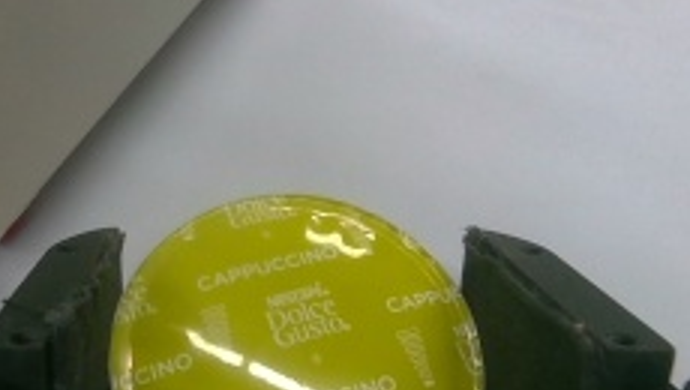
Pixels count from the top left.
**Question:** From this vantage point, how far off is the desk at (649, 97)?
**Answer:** 8.3 inches.

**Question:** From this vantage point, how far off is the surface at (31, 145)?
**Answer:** 5.1 inches.

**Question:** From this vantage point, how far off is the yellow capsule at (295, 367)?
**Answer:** 3.3 inches.

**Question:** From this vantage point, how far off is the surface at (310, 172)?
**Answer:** 7.0 inches.

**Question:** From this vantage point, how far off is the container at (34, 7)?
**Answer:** 4.6 inches.

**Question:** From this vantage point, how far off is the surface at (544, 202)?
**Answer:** 7.2 inches.

